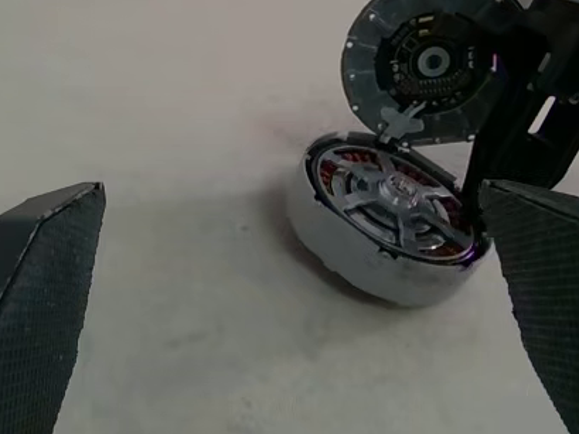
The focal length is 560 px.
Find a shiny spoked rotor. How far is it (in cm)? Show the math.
Location: (370, 185)
Edges: (325, 150), (472, 258)
Size in the image = sqrt((472 - 325)**2 + (258 - 150)**2) = 182 px
True size ~ 8.1 cm
Depth = focal length * true size / size in the image = 560 * 8.1 / 182 = 24.9 cm
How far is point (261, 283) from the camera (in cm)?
25.3
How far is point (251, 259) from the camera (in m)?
0.263
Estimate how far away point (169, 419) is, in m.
0.193
